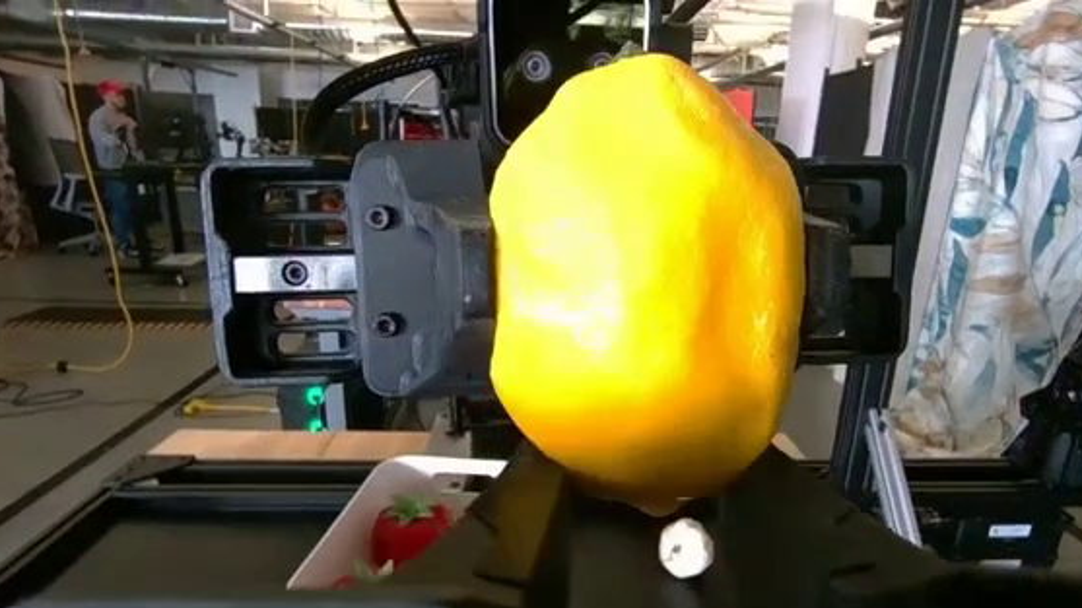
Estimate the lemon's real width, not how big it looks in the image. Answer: To grasp the lemon, the gripper must open about 4.3 cm.
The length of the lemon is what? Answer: At full length, the lemon measures close to 6.7 cm.
